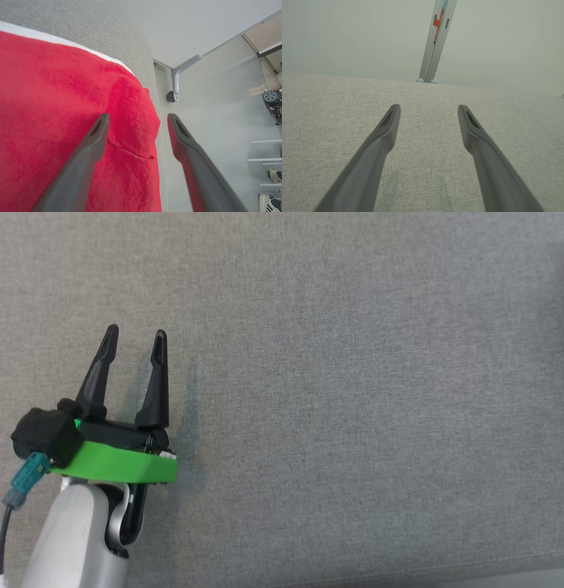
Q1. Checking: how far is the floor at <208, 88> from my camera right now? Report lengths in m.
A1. Approx. 1.41 metres.

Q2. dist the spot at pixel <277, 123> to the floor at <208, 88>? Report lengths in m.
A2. Approx. 2.04 metres.

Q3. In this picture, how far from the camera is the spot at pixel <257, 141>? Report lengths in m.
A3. Approx. 1.80 metres.

